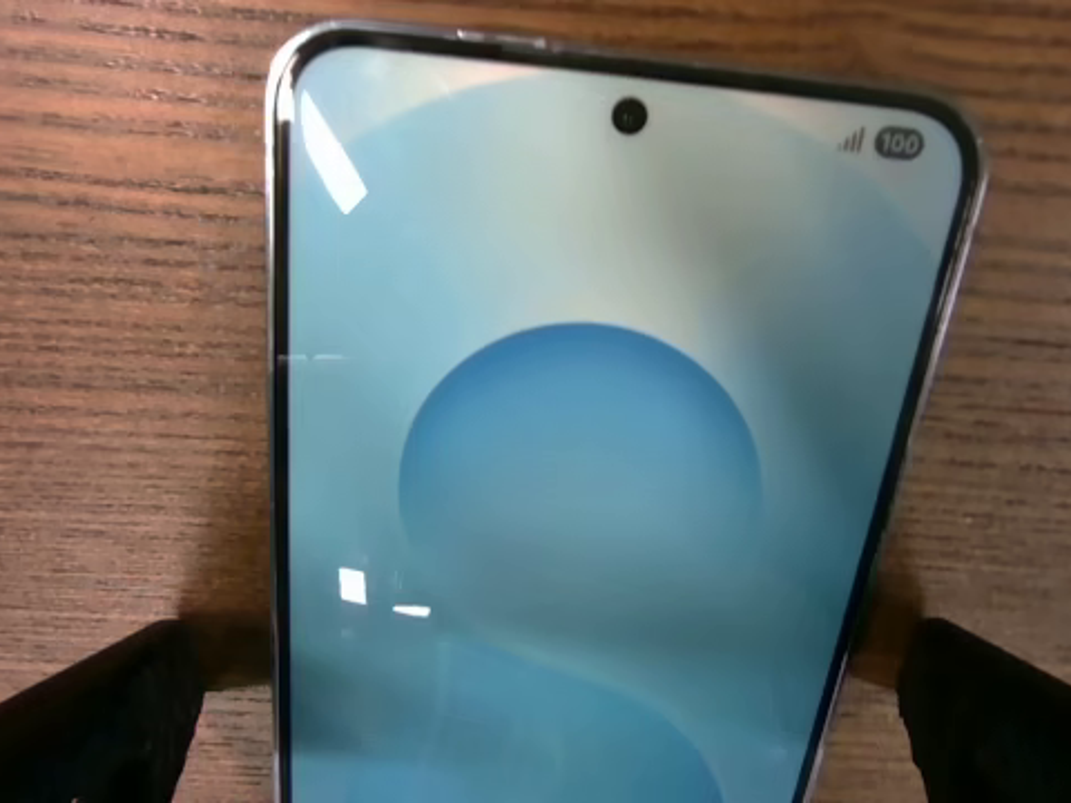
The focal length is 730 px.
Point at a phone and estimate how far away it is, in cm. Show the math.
Pixel: (616, 253)
Edge pixels: (271, 412), (915, 412)
Size in the image = 915 - 271 = 644 px
Actual size ≈ 7.7 cm
Depth = focal length * actual size / size in the image = 730 * 7.7 / 644 = 8.7 cm
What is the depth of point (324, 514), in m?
0.089
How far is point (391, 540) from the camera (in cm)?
9.0
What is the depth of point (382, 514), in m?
0.089
